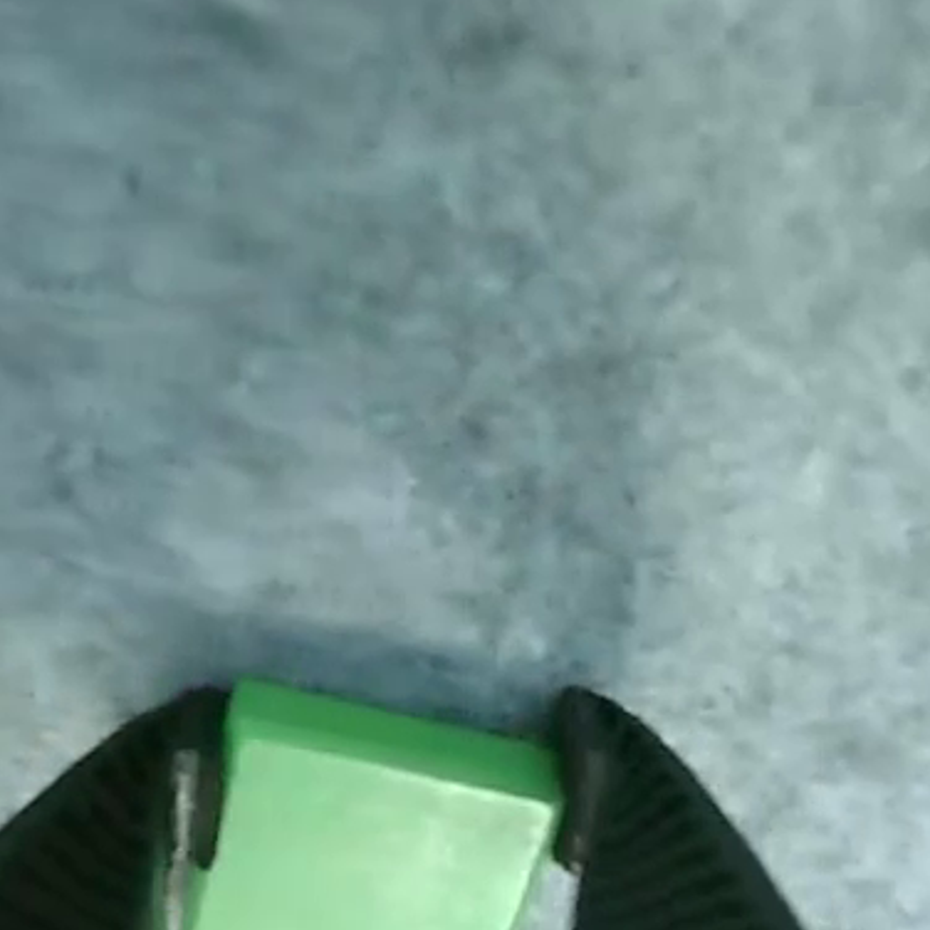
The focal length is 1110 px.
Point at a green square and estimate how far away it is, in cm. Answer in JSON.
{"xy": [364, 886], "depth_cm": 10.9}
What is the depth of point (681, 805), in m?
0.100
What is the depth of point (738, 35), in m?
0.089
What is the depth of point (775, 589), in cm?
10.9
